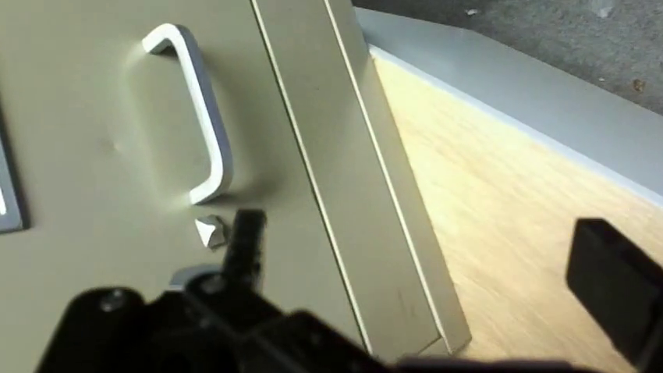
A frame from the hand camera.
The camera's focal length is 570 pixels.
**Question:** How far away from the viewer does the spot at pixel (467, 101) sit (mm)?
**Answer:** 441 millimeters.

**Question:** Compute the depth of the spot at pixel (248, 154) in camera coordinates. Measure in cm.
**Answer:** 33.8 centimeters.

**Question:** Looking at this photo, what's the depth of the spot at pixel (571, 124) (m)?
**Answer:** 0.541 meters.

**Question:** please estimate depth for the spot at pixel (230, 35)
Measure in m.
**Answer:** 0.361 meters.

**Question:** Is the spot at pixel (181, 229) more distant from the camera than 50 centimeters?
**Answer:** Nope.

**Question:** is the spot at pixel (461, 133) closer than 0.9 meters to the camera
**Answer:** Yep.

